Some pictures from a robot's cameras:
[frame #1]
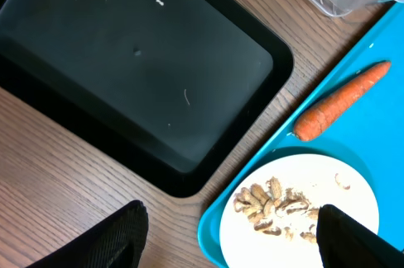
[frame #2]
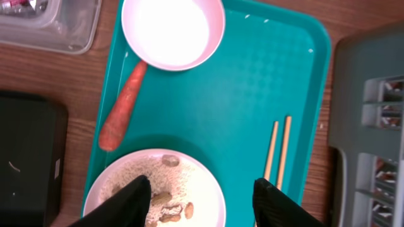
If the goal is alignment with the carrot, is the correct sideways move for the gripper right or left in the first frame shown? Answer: Right
